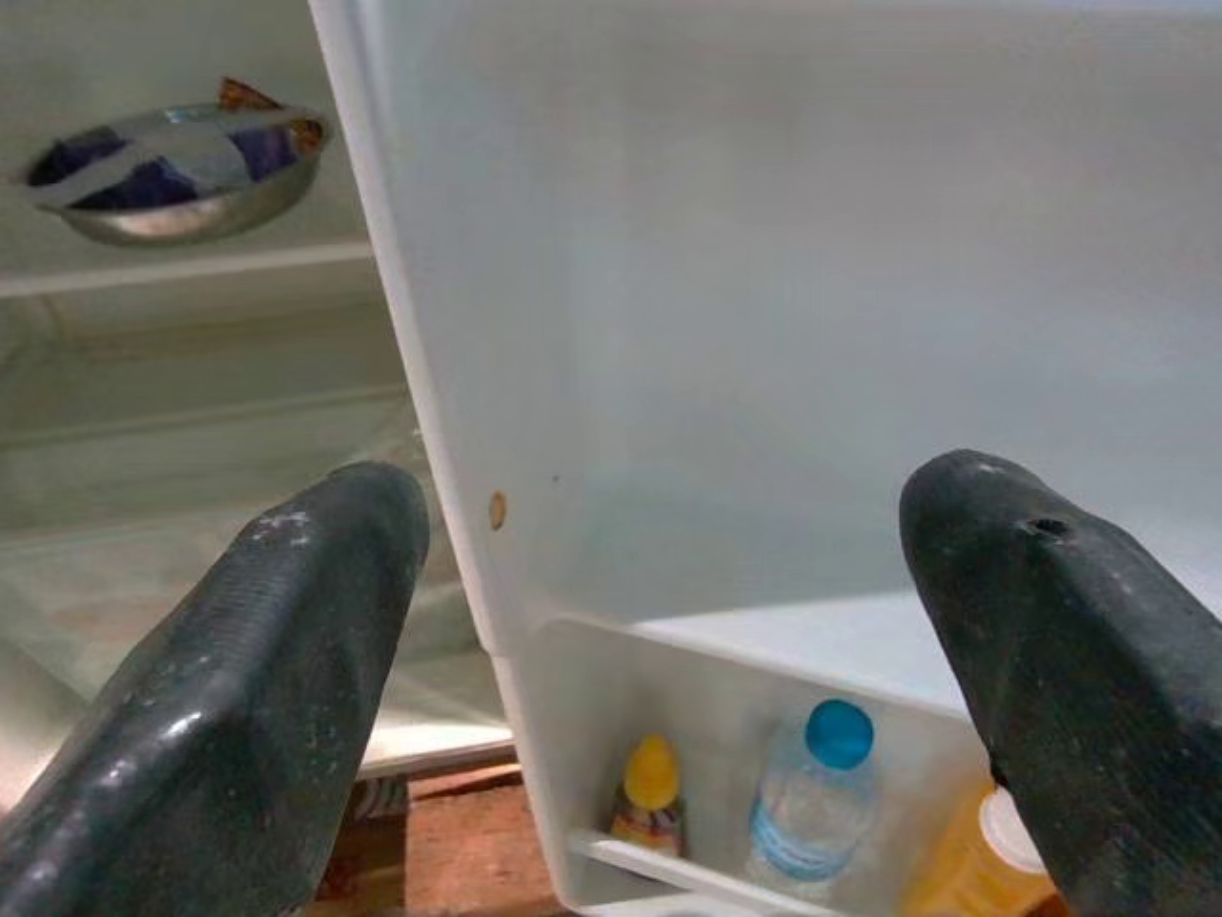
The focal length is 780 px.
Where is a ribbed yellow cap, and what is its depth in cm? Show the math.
Location: (652, 778)
Opposite edges: (627, 771), (676, 771)
Span in the image = 676 - 627 = 49 px
True span ~ 2.9 cm
Depth = focal length * true span / span in the image = 780 * 2.9 / 49 = 46.2 cm
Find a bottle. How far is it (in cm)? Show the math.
Location: (812, 812)
Opposite edges: (762, 781), (874, 815)
Span in the image = sqrt((874 - 762)**2 + (815 - 781)**2) = 117 px
True span ~ 6.6 cm
Depth = focal length * true span / span in the image = 780 * 6.6 / 117 = 44.0 cm
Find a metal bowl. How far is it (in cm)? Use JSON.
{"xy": [222, 214], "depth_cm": 40.9}
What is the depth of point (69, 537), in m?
0.516
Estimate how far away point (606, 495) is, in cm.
34.2
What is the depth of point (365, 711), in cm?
8.2
